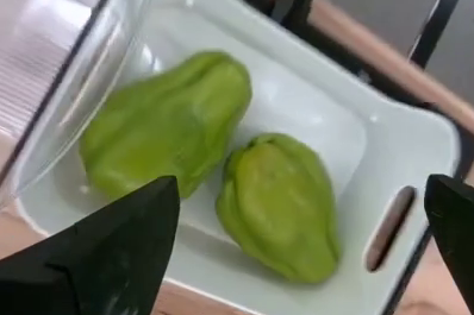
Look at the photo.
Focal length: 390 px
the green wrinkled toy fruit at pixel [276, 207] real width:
7 cm
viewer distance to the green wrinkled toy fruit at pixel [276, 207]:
21 cm
